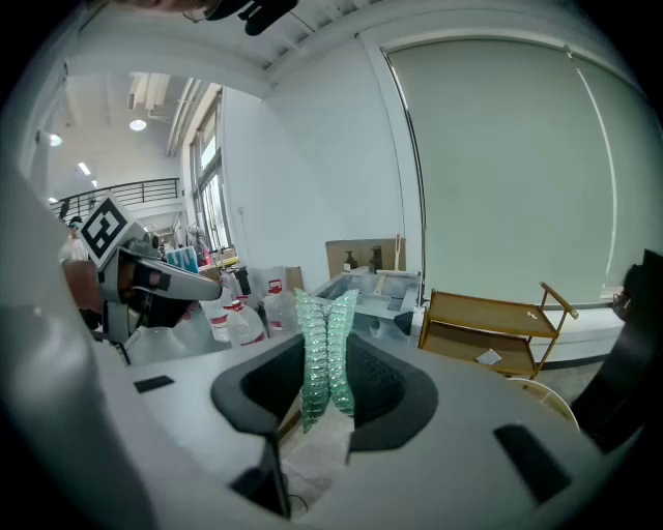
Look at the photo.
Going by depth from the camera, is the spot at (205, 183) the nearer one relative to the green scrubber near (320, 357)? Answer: No
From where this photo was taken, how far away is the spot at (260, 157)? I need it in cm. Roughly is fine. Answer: About 144cm.
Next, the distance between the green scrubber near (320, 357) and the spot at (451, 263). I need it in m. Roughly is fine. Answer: Around 1.15m.
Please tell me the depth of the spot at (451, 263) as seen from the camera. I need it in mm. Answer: I'd estimate 898mm.
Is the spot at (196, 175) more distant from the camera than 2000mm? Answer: Yes
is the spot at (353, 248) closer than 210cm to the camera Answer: Yes
